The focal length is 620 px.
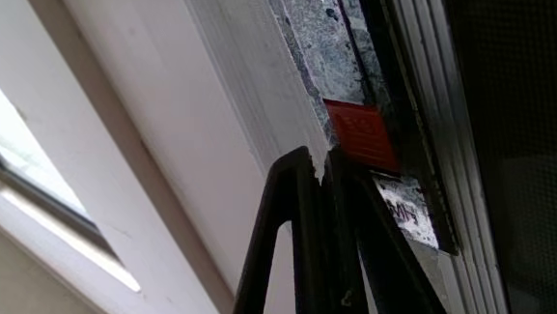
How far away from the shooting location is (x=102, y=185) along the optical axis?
1.126m

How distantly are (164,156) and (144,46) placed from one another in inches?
8.80

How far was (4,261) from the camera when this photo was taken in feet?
9.149

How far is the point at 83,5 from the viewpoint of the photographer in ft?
2.585

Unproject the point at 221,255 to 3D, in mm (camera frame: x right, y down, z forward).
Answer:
(-94, 161, 1005)

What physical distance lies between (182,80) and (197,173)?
19.0cm

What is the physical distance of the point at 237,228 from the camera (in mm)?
875

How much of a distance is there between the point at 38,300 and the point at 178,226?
68.54 inches

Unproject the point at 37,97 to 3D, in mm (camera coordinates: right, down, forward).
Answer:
(-412, -101, 1054)

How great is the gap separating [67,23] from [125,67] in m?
0.116

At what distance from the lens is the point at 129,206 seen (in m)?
1.082

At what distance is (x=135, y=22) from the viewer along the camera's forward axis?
0.709 m

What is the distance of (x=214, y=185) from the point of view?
2.763ft

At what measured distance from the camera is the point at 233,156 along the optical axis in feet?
2.442

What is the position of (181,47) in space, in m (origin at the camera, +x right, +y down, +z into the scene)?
(-0.105, -0.115, 0.667)

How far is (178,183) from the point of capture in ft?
3.100
